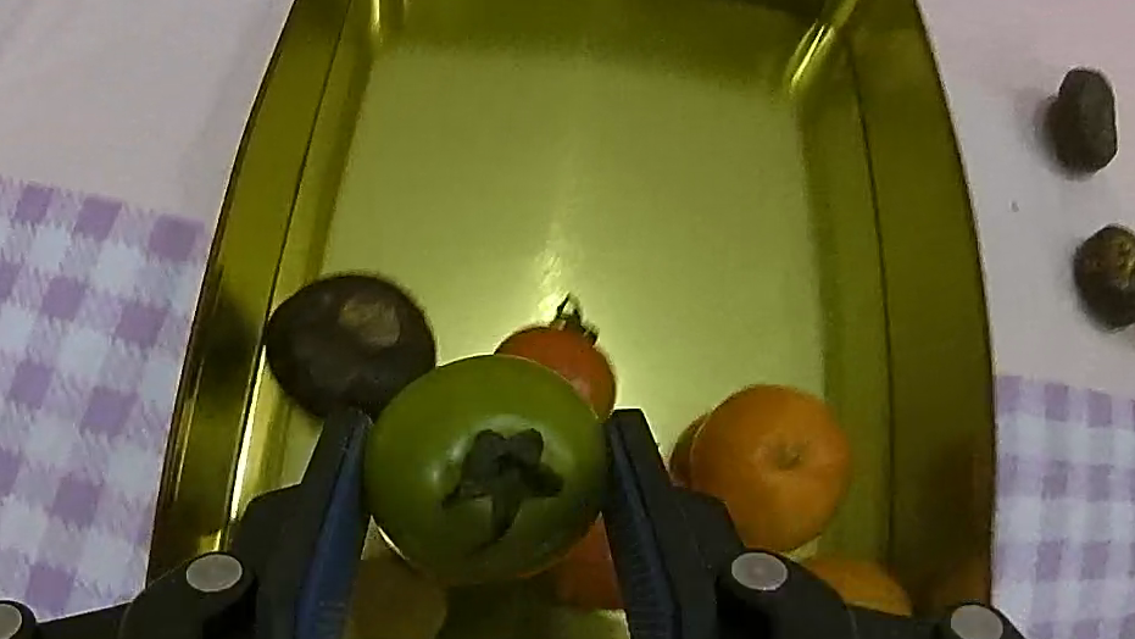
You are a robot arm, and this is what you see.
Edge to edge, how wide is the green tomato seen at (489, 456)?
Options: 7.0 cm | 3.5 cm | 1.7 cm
3.5 cm
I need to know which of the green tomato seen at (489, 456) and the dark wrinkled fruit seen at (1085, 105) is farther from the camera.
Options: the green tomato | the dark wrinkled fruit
the dark wrinkled fruit
